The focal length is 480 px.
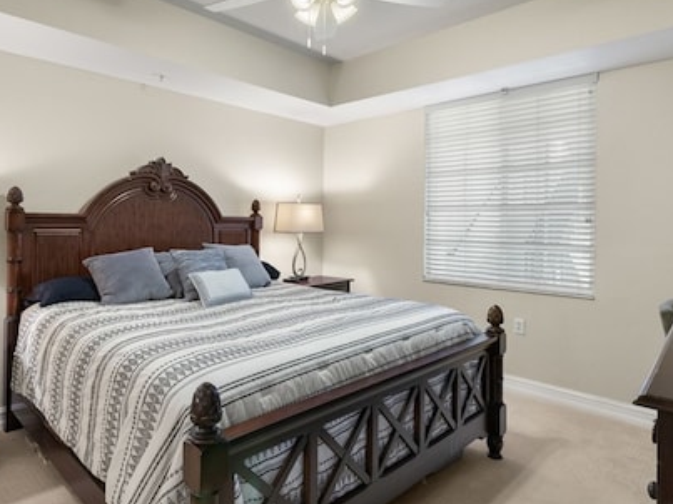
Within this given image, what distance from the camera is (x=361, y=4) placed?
319 cm

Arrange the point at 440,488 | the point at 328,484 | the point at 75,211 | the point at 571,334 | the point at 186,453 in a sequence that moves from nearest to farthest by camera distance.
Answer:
1. the point at 186,453
2. the point at 328,484
3. the point at 440,488
4. the point at 75,211
5. the point at 571,334

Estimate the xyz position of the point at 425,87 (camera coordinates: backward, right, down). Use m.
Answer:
(-3.83, 0.68, -1.30)

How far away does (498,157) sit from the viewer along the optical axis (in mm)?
4047

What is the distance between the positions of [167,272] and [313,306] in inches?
42.5

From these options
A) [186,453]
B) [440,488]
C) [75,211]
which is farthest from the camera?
[75,211]

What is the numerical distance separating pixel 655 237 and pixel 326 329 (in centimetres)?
241

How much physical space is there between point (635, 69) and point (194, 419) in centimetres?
358

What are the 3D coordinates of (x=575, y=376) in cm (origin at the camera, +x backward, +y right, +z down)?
(-375, 168, 88)

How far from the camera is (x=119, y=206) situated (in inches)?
133

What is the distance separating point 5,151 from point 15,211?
1.34ft

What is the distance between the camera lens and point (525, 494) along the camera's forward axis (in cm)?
253

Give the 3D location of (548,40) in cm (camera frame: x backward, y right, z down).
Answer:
(-320, 134, -136)

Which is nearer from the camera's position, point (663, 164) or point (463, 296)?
point (663, 164)

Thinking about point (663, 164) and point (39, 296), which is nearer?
point (39, 296)

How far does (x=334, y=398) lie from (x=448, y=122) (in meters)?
3.15

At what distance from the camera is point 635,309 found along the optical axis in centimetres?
351

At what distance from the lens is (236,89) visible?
3765mm

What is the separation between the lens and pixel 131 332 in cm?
212

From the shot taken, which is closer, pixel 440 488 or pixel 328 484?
pixel 328 484

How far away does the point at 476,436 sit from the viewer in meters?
2.76

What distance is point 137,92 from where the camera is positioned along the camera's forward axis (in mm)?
3488

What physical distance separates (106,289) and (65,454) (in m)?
1.02
